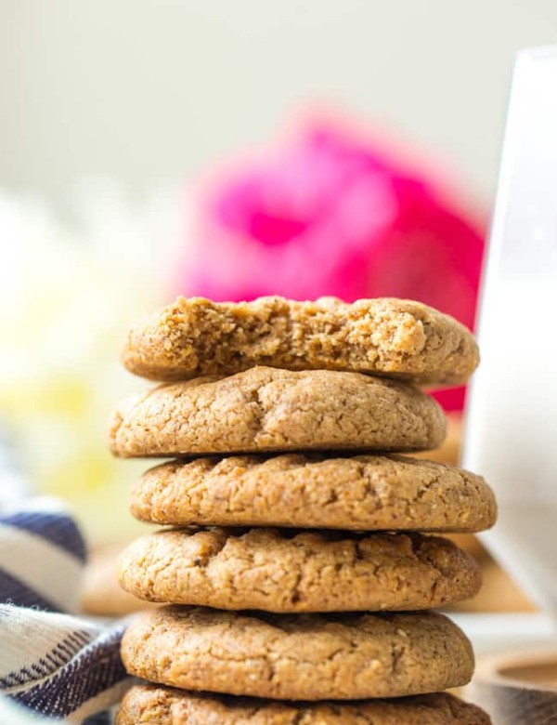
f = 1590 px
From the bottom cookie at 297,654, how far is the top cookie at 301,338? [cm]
6.2 centimeters
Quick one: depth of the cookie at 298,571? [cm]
29.1 centimeters
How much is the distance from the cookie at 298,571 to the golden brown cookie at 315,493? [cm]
1.5 centimeters
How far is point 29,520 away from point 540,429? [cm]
12.1 centimeters
